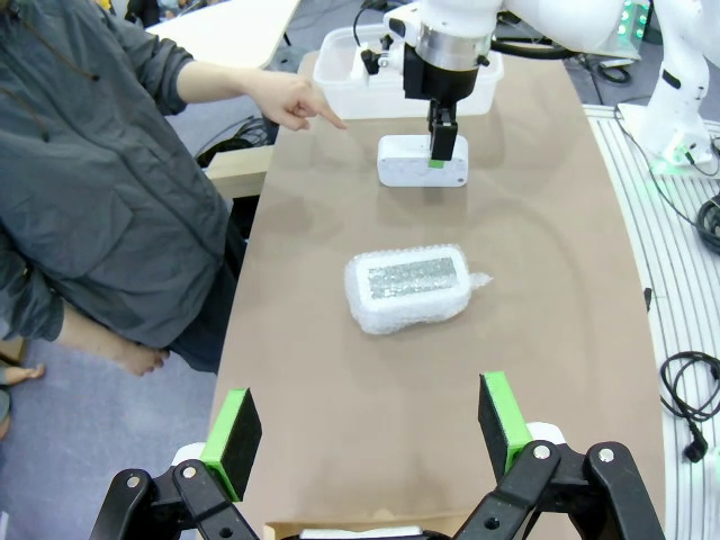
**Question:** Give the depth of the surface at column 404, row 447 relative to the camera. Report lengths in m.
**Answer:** 0.454

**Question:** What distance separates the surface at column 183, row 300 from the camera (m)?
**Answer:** 0.650

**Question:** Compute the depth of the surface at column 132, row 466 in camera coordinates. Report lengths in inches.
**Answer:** 56.1

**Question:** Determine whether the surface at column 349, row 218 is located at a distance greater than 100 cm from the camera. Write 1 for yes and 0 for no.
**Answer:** 0

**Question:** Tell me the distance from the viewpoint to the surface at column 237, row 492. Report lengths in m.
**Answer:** 0.113

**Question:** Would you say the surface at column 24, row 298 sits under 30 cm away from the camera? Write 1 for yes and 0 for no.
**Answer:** 0

